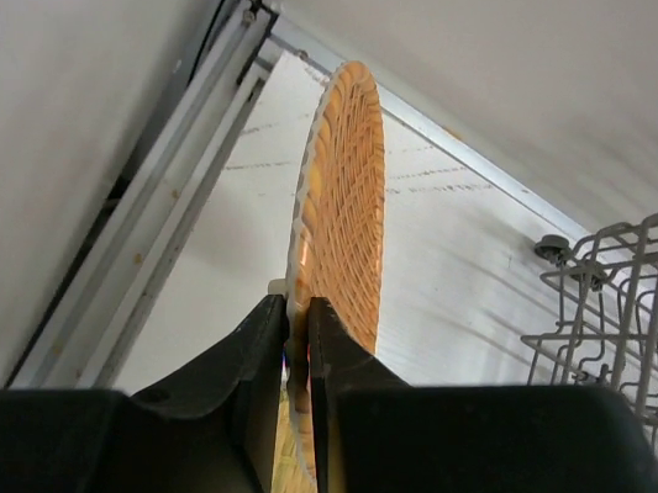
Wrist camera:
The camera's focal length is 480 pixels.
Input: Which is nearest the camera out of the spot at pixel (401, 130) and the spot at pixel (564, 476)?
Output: The spot at pixel (564, 476)
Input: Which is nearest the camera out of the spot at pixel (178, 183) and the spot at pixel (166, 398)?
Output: The spot at pixel (166, 398)
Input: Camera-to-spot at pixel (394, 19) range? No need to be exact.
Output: Around 39 centimetres
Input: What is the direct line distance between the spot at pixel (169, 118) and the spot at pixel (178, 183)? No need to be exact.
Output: Around 6 centimetres
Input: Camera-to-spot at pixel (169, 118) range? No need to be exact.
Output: Around 41 centimetres
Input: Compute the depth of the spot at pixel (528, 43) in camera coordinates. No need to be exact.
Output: Around 37 centimetres
